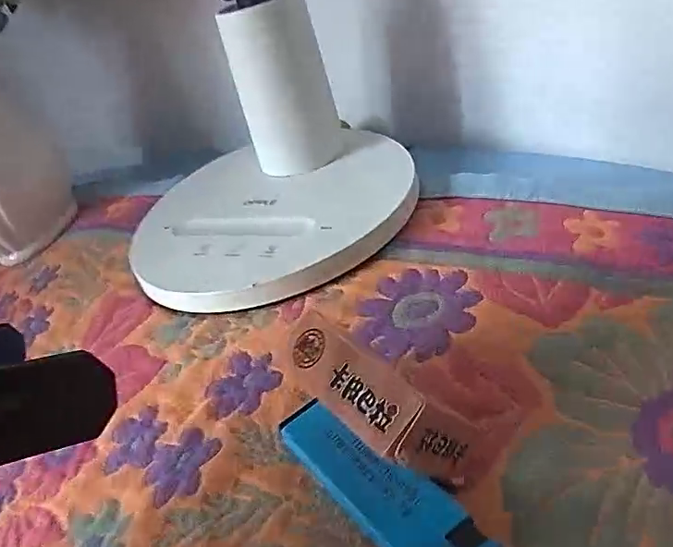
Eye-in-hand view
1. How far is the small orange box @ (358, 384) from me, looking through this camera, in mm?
150 mm.
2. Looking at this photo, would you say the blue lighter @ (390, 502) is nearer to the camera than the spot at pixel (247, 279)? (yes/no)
Yes.
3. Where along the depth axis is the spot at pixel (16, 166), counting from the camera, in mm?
352 mm.
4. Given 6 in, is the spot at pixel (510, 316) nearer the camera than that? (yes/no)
No.
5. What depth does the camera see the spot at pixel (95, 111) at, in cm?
46.7 cm.
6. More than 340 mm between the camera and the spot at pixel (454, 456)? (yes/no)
No.
